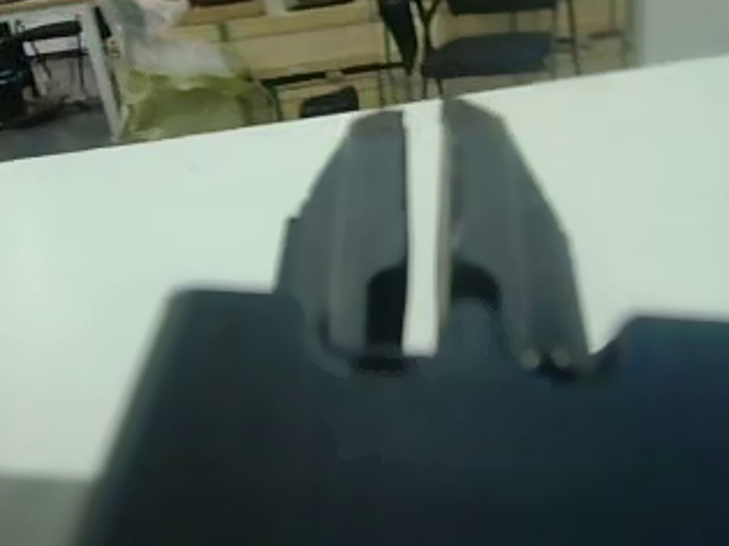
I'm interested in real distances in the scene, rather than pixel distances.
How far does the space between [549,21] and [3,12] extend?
2181 millimetres

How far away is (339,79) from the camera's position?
267.6 cm

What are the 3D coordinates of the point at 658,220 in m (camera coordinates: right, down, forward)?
(0.180, -0.031, 0.406)

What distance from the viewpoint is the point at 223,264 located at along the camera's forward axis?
17.89 inches

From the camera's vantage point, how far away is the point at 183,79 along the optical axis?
2275 mm

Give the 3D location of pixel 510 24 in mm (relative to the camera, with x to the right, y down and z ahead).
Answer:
(536, -915, 2394)

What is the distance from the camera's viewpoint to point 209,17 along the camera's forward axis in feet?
8.740

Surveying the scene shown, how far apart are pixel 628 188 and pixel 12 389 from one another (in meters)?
0.384

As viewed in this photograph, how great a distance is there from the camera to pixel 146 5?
8.313ft

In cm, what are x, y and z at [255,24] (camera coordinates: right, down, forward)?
(-43.2, -97.9, 262.5)

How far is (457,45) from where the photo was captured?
2368 millimetres

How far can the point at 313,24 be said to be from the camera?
2604 millimetres

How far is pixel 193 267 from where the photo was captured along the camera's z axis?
46.3cm

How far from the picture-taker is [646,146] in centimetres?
51.3
